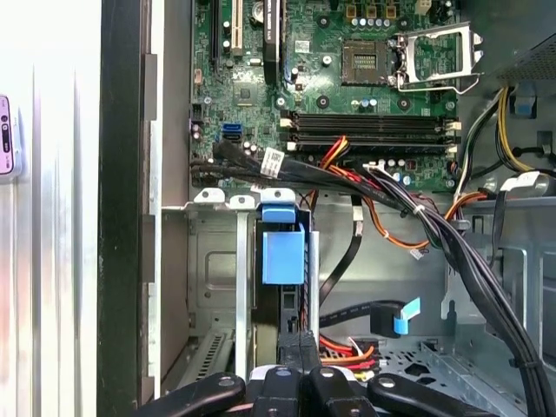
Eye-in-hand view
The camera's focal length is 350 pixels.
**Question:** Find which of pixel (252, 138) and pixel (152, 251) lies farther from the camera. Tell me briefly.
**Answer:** Looks like pixel (252, 138).

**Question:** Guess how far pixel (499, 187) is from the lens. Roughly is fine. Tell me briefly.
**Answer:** Estimated at 323 millimeters.

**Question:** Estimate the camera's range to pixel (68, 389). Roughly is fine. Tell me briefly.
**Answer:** 326 millimeters.

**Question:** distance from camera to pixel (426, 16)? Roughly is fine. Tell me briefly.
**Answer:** Looks like 315 millimeters.

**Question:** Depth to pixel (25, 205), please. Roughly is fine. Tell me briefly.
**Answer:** Maybe 325 millimeters.

